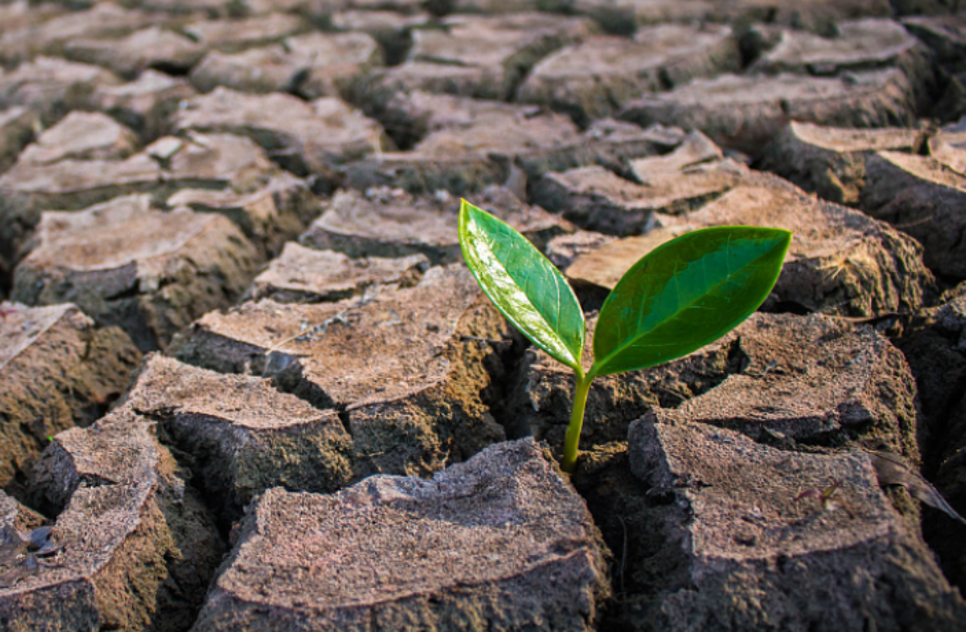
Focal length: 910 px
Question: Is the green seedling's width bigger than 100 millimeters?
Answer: nope

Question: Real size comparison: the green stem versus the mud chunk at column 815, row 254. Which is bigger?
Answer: mud chunk

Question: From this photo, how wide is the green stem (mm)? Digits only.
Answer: 3

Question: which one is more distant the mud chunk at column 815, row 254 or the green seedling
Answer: mud chunk

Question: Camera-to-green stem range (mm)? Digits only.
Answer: 219

